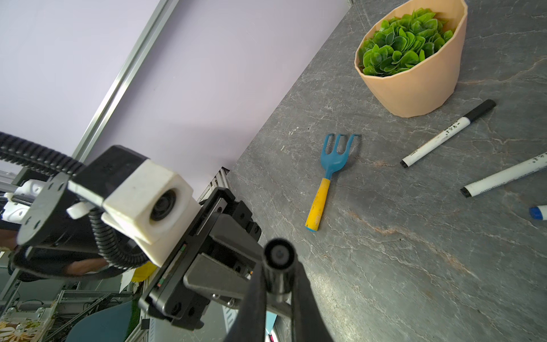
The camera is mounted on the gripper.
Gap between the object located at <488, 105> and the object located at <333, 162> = 91 mm
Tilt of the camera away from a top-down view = 51 degrees
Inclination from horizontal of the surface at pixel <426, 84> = 82 degrees
